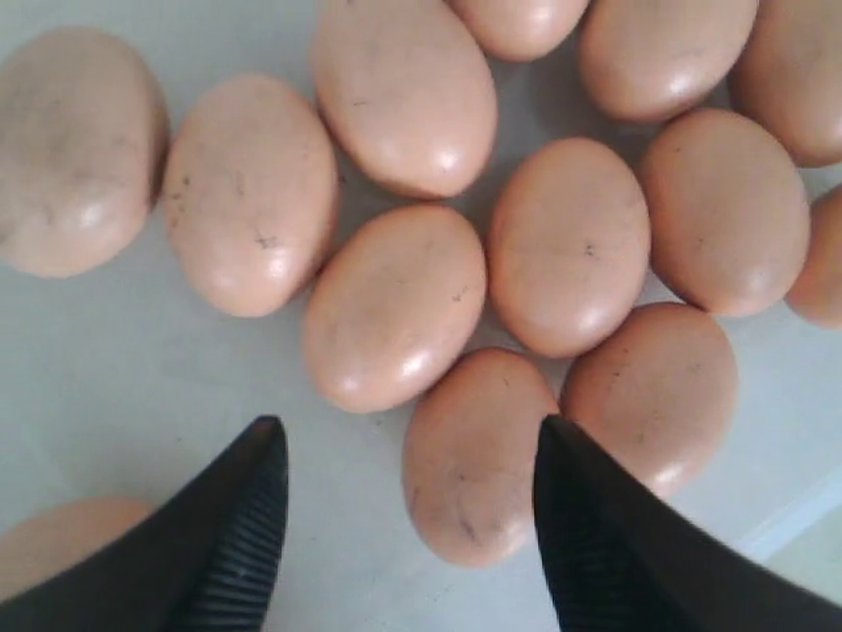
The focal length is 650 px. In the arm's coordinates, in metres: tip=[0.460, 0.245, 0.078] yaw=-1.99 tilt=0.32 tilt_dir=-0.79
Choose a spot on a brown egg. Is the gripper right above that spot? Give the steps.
Brown egg: pixel (83, 112)
Where the gripper would land: (394, 409)
Gap right in the picture ≈ -0.067 m
Gap up in the picture ≈ 0.065 m
Picture right, in the arm's axes = (cos(yaw), sin(yaw)) = (cos(-1.99), sin(-1.99)) = (-0.407, -0.913)
Picture up, in the arm's axes = (-sin(yaw), cos(yaw)) = (0.913, -0.407)
Move = gap right * picture right + gap up * picture up = -0.067 * (-0.407, -0.913) + 0.065 * (0.913, -0.407) = (0.087, 0.035) m
Goal = tip + move = (0.460, 0.245) + (0.087, 0.035) = (0.547, 0.280) m
Distance to move = sqrt(0.087^2 + 0.035^2) = 0.094 m
Lined up (within 0.02 m)? 0.094 >= 0.02, so no
